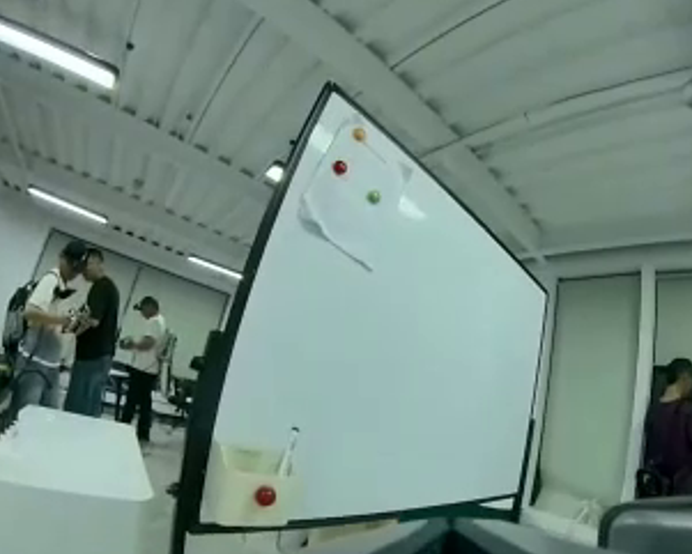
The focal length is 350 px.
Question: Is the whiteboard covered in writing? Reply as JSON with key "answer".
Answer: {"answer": "no"}

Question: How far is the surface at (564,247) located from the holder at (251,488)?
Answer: Close to 2.94 meters.

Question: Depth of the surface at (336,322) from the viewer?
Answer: Somewhere near 0.67 meters.

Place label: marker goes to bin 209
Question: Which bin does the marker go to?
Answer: Bin 209

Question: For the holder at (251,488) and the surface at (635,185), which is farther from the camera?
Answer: the surface at (635,185)

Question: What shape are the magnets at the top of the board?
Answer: Small and round

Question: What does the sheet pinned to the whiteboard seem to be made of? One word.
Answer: Paper

